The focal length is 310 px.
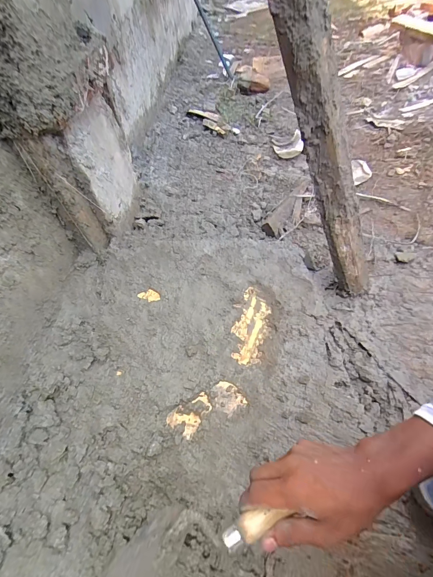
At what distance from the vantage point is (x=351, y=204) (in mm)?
544

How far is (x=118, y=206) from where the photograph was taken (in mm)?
760

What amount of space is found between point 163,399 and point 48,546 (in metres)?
0.229

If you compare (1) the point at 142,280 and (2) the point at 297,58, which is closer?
(2) the point at 297,58

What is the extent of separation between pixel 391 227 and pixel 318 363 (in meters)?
0.472

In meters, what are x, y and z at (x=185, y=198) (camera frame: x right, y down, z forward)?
(-0.097, -0.279, 0.958)

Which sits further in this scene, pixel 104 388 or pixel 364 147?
pixel 364 147

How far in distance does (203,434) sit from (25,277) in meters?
0.391

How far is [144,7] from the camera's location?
4.290 feet

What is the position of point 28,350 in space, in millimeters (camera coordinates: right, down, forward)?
(-313, 104, 514)

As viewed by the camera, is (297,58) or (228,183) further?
(228,183)

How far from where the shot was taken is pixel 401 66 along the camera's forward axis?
1451 millimetres

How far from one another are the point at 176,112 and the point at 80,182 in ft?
3.747

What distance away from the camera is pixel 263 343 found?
23.34 inches

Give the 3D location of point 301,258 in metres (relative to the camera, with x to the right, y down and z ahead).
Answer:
(0.203, -0.071, 0.738)

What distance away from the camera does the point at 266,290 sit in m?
0.668

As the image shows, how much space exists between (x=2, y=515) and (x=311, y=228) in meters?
0.863

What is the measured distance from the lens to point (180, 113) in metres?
1.536

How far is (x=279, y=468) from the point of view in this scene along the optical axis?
32.2 cm

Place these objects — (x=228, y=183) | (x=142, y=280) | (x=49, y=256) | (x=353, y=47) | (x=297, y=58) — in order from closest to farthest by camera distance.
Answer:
(x=297, y=58) → (x=49, y=256) → (x=142, y=280) → (x=228, y=183) → (x=353, y=47)

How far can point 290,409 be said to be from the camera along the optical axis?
0.510 metres

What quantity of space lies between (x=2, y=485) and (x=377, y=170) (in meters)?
1.168

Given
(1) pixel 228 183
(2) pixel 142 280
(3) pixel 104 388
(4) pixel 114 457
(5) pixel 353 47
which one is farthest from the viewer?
(5) pixel 353 47
